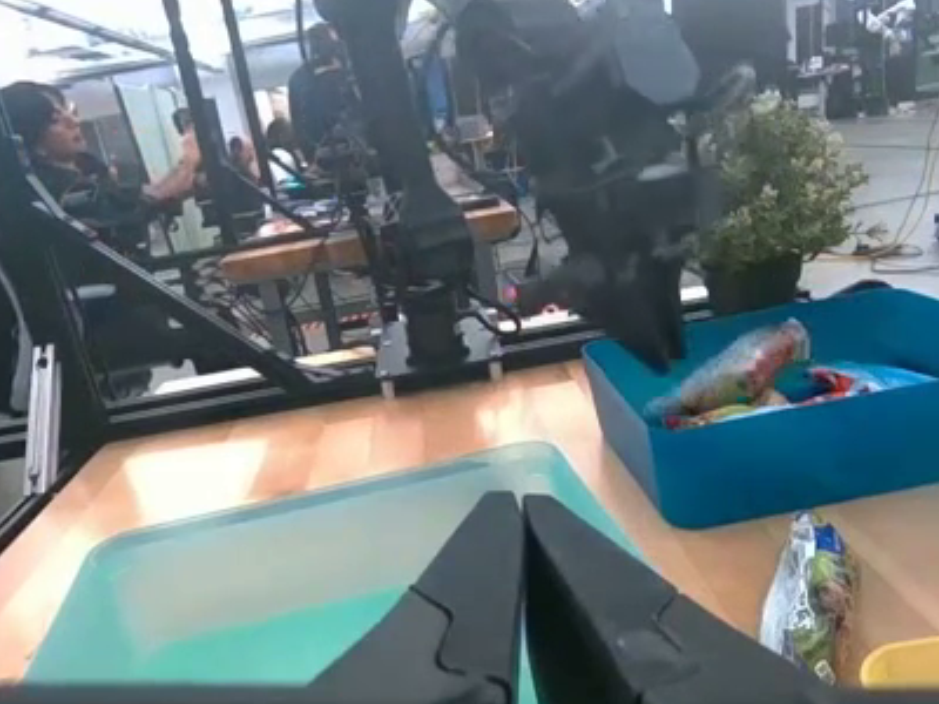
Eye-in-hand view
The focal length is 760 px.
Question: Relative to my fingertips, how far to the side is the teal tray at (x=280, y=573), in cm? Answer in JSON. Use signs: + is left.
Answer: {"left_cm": 11.2}

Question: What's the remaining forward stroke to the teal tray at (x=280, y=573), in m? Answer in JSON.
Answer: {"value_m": 0.277}

